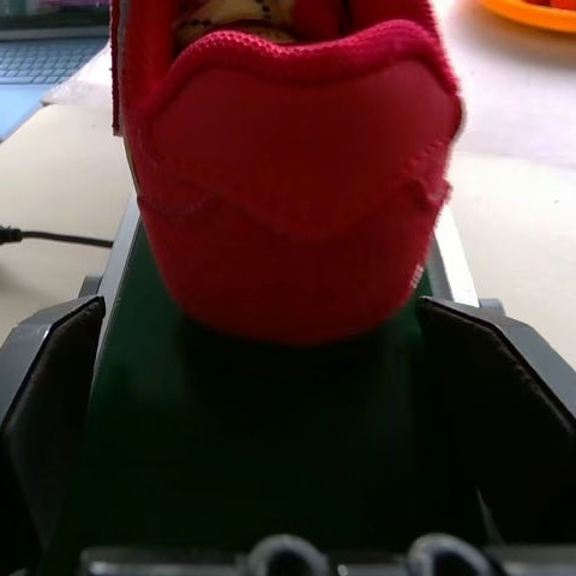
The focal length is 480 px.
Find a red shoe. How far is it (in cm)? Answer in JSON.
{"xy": [291, 161], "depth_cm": 6.5}
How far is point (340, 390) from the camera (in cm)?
9.5
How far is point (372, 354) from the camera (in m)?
0.098
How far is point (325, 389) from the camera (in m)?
0.095
